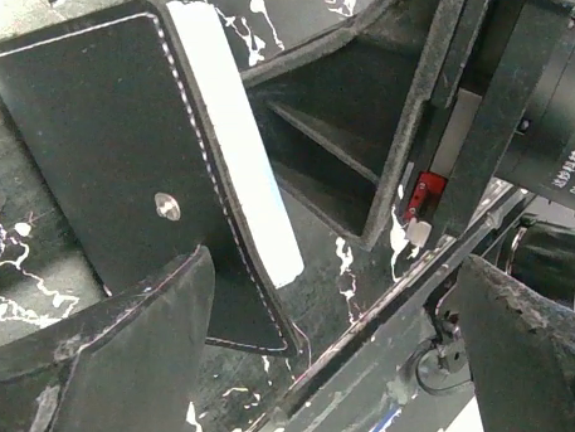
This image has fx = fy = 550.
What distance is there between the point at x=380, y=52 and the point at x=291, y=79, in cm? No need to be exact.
About 3 cm.

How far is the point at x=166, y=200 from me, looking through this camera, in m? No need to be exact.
About 0.15 m.

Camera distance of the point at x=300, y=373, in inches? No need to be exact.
About 11 in.

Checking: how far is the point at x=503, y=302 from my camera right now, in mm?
About 102 mm.

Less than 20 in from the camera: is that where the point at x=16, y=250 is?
Yes.

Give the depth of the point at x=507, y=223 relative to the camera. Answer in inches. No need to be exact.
About 15 in.

